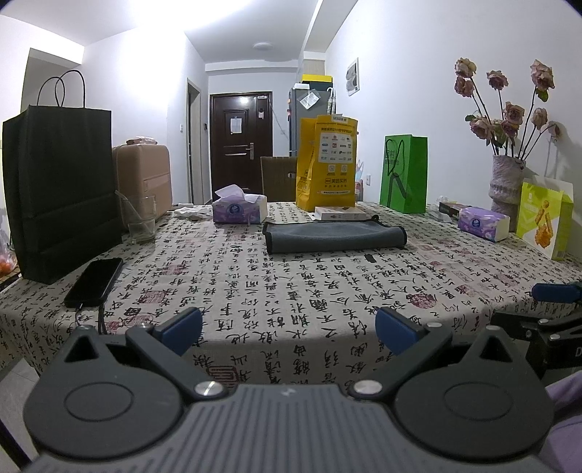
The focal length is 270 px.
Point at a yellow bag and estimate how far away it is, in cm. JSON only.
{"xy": [326, 158], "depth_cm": 78.7}
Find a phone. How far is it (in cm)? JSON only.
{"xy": [94, 285], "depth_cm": 34.0}
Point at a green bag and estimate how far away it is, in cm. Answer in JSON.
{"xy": [405, 174], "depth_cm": 82.7}
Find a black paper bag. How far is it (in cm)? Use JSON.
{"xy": [59, 184], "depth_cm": 35.2}
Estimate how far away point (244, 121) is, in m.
4.596
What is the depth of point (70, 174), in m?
0.379
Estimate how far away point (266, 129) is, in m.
4.649
